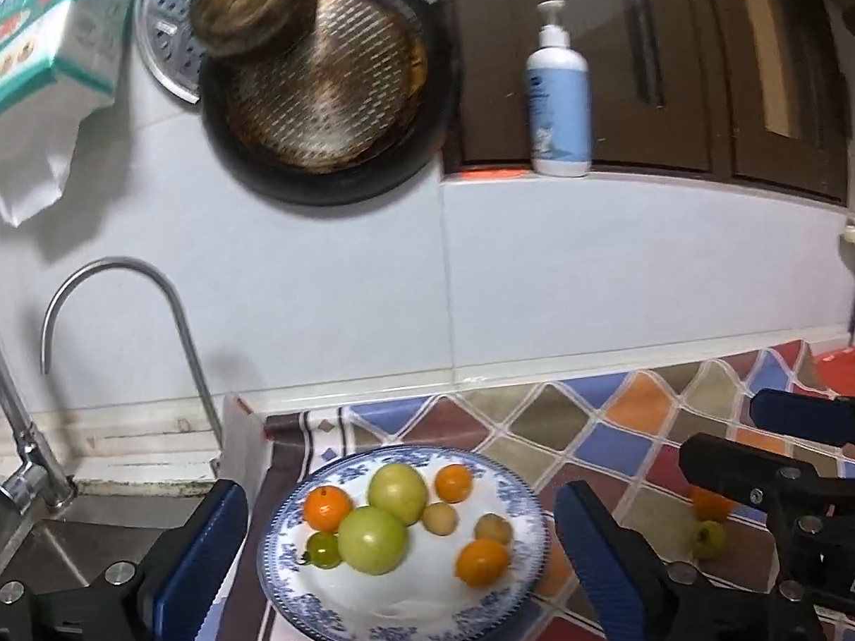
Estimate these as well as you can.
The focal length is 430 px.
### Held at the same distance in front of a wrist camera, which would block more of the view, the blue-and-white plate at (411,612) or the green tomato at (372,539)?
the blue-and-white plate

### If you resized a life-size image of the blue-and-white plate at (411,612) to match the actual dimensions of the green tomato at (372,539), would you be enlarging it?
no

